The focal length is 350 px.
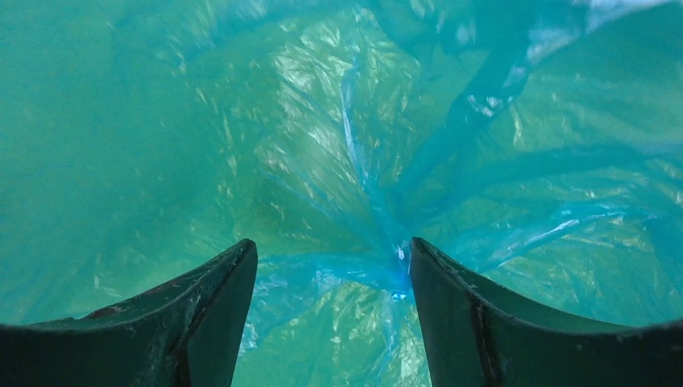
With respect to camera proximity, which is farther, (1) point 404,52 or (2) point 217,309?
(1) point 404,52

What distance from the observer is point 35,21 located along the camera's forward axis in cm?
25.2

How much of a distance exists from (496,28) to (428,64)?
0.037 m

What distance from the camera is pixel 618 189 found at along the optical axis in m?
0.172

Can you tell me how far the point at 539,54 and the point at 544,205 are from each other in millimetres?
75

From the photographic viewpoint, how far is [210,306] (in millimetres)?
94

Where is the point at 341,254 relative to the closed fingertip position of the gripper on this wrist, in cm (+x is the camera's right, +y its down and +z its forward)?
(0.4, 0.8, 2.1)

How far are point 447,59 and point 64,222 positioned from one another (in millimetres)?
202

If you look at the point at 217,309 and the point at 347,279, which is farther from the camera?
the point at 347,279

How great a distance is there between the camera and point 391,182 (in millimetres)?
170

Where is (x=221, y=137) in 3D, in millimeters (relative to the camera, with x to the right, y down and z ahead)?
(-60, -29, 173)

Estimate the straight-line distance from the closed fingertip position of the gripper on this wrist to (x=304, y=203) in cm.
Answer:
2.7

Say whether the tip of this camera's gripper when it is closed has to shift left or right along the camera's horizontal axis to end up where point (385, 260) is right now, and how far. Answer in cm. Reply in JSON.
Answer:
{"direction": "right", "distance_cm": 2.5}

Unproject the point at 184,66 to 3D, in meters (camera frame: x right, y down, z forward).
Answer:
(-0.080, -0.065, 0.174)

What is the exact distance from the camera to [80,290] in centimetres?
16.4

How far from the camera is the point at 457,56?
0.174m

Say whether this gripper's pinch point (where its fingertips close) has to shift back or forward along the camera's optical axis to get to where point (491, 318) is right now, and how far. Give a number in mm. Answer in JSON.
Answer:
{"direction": "back", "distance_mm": 77}

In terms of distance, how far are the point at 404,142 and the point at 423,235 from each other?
0.047m

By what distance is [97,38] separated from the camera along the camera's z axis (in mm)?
255

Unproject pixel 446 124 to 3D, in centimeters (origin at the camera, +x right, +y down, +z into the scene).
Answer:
(5.2, -3.5, 17.3)

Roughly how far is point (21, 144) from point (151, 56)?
7.5 cm

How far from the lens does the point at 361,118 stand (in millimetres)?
170

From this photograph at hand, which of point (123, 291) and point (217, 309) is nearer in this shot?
point (217, 309)

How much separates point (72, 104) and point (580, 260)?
0.333 m

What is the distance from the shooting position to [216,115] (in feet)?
0.569
